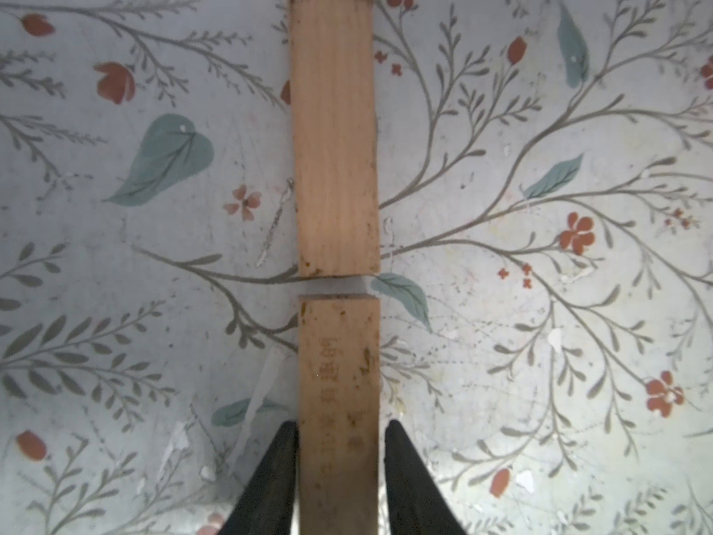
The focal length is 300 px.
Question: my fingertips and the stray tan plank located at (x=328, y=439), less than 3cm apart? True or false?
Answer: true

